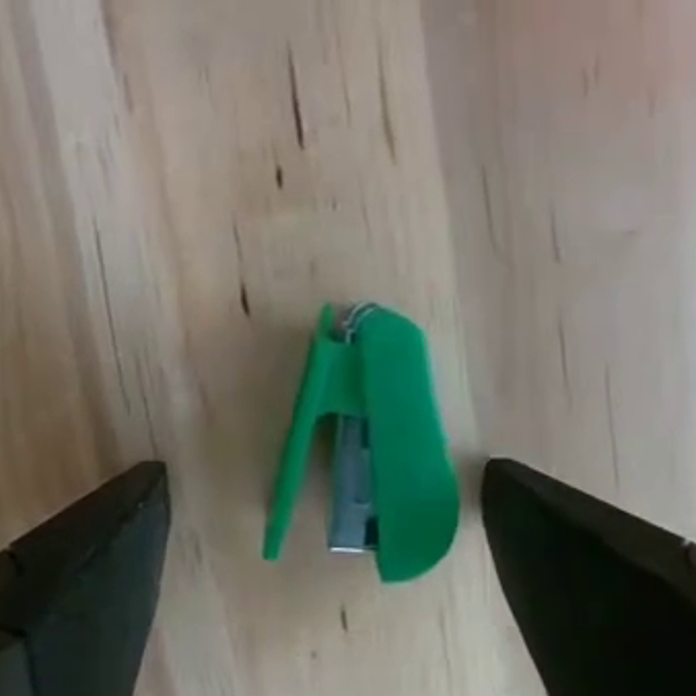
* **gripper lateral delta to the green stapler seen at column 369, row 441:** right 0.4 cm
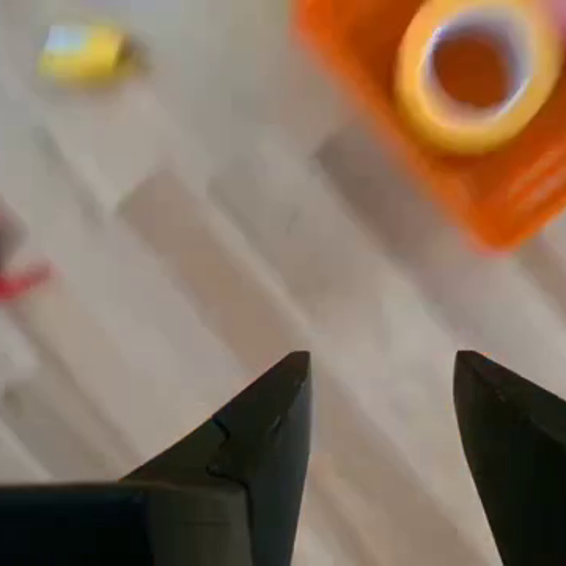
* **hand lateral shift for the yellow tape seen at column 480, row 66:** right 4.8 cm
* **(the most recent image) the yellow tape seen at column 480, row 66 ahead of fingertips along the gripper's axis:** 13.9 cm
